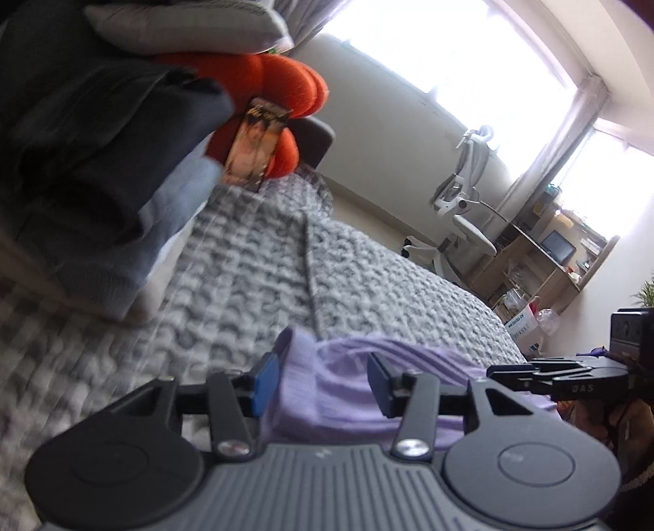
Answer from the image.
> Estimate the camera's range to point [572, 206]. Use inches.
Approximately 75.5 in.
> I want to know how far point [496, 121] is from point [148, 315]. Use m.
Approximately 2.705 m.
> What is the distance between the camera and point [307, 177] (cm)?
Approximately 74.4 cm.
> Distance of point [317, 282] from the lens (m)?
Approximately 0.350 m.
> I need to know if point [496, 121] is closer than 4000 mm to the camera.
Yes.
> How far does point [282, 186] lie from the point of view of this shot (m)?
Approximately 0.574 m.
